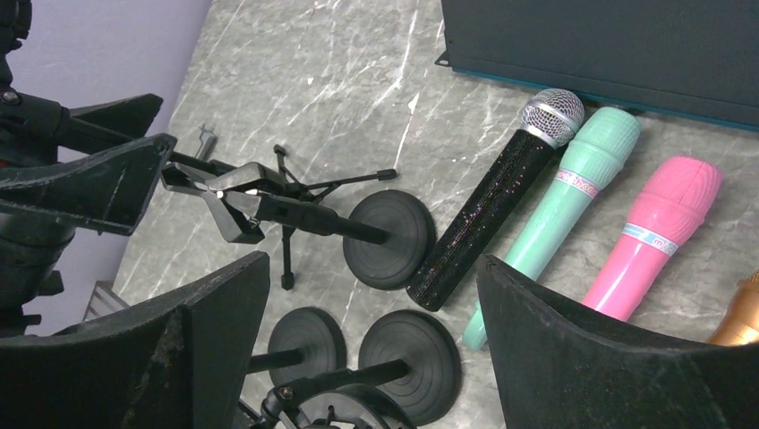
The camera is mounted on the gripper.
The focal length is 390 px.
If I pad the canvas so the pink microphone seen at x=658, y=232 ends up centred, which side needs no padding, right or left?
left
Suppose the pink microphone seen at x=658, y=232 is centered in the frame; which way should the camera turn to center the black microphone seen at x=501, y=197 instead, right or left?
left
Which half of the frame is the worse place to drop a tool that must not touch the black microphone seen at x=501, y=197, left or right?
right
